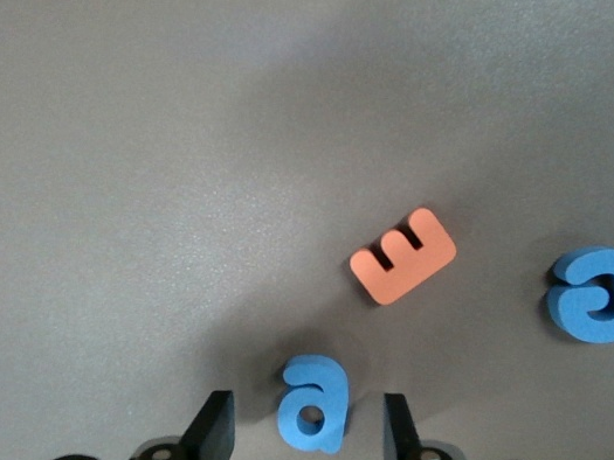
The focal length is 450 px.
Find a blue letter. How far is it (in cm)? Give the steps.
Pixel: (317, 381)
Edge pixels: (307, 450), (320, 356)
Size in the image = sqrt((320 - 307)^2 + (450 - 356)^2) = 95 px
Real size ≈ 3.4 cm
Distance = focal length * real size / size in the image = 450 * 3.4 / 95 = 16.1 cm
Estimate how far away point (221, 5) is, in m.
0.143
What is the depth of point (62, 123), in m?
0.151
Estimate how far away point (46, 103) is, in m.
0.150
